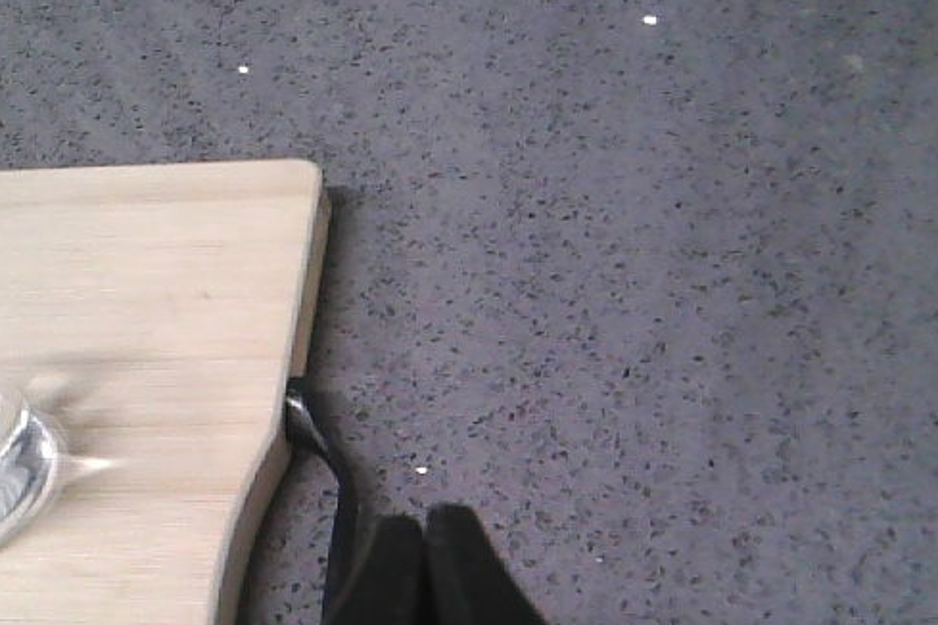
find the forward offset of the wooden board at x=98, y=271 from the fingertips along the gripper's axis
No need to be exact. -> That'd be 17 centimetres.
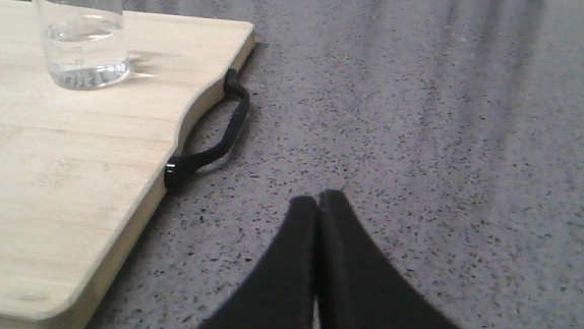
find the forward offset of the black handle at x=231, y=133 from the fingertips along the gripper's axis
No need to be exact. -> That'd be 14 centimetres.
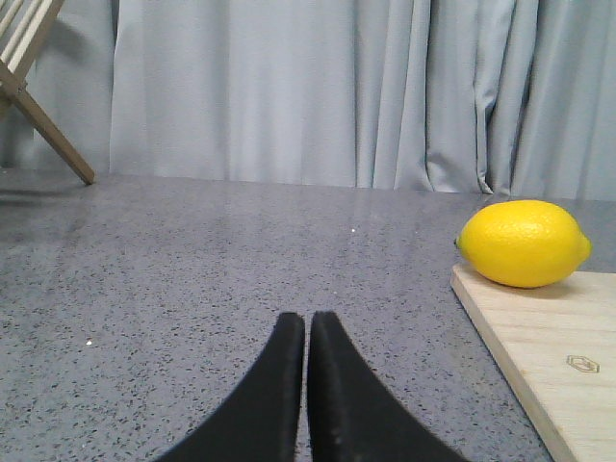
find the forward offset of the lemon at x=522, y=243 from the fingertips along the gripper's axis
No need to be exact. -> That'd be 21 centimetres.
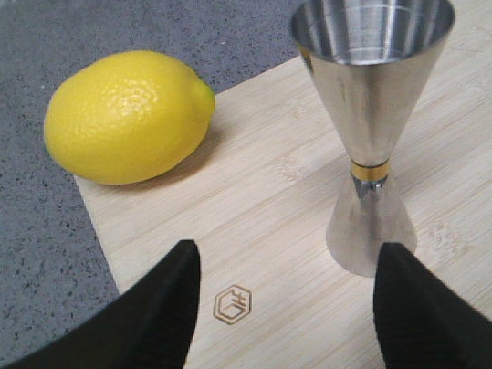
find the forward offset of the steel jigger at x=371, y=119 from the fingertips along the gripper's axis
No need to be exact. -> That'd be 3 centimetres.
